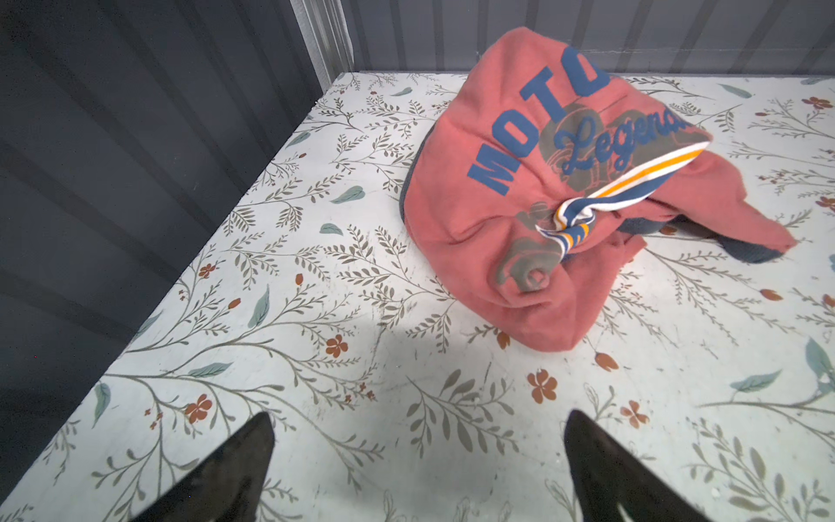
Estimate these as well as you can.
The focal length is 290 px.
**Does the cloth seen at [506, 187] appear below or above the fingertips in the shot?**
above

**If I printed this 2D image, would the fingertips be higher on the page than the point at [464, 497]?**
yes

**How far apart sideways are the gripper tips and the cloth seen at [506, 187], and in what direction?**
right 5.6 centimeters

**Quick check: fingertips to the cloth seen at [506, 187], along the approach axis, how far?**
11.5 centimeters

